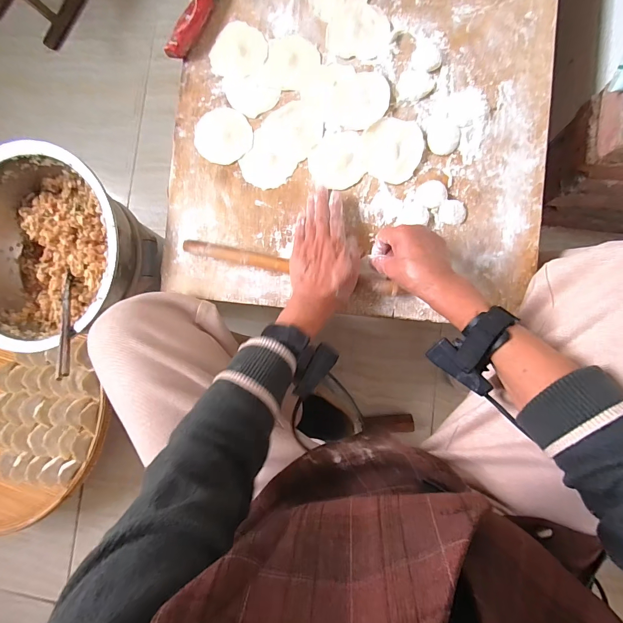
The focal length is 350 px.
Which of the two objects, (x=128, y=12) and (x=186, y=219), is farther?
(x=128, y=12)

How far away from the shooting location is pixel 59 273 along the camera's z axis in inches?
22.19

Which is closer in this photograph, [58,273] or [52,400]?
[58,273]

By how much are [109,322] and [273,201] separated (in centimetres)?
26.9

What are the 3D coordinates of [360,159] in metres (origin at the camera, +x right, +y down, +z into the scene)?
(0.068, -0.213, 0.486)

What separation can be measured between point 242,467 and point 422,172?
42.8 cm

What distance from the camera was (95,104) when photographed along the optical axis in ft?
2.995

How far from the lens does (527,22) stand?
473mm

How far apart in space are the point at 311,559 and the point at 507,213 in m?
0.455

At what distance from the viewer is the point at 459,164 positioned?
472mm

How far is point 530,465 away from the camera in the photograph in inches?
13.53

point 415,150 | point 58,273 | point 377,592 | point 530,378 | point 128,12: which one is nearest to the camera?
point 377,592

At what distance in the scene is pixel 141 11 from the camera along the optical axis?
979 millimetres

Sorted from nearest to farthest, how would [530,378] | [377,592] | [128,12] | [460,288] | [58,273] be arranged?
[377,592]
[530,378]
[460,288]
[58,273]
[128,12]

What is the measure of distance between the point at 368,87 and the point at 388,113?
1.79 inches

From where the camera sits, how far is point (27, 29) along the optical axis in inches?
36.29

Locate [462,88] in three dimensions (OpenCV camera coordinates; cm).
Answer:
(20.7, -30.6, 47.6)

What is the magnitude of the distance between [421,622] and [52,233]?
664 mm

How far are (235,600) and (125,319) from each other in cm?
34.6

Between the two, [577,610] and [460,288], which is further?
[460,288]

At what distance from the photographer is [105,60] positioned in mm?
892

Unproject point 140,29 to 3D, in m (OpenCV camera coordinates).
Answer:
(-0.471, -0.777, 0.957)

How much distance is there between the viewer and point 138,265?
1.871 feet
